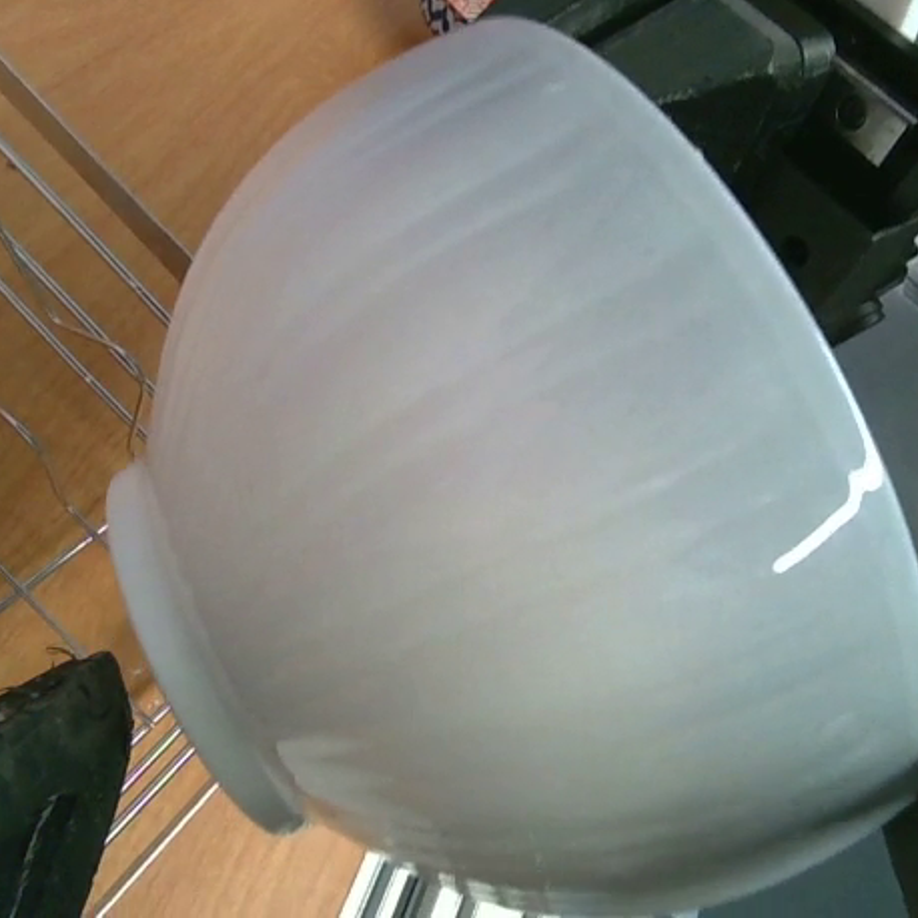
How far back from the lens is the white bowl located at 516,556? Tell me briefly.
About 6.1 cm.

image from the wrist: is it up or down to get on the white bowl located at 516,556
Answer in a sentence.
Shift up.

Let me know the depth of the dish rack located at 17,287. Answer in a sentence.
It's 32.8 cm away.

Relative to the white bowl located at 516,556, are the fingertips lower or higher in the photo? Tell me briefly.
The fingertips are lower in the photo.

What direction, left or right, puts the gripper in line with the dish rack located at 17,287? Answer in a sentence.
Pretty sure it's left.

